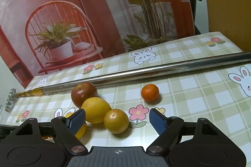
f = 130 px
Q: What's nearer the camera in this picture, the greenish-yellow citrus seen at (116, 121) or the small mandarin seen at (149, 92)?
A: greenish-yellow citrus
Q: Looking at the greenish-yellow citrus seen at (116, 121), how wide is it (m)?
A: 0.046
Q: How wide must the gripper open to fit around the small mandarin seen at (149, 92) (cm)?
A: 3.7
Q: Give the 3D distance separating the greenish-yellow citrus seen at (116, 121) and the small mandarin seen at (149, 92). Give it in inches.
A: 3.5
